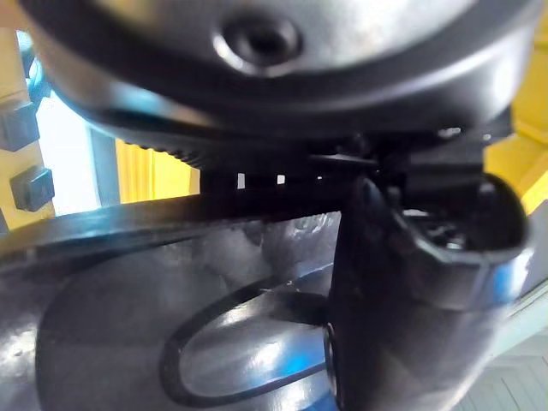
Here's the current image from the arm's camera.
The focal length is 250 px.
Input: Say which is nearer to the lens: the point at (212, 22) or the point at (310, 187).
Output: Between the point at (212, 22) and the point at (310, 187), the one that comes first in depth is the point at (212, 22).
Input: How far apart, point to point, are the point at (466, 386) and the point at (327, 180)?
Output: Measured in 3D, the distance from the point at (466, 386) to the point at (327, 180) is 6.5 cm.
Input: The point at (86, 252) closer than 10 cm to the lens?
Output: yes
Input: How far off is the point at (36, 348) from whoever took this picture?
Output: The depth of the point at (36, 348) is 6.9 cm.
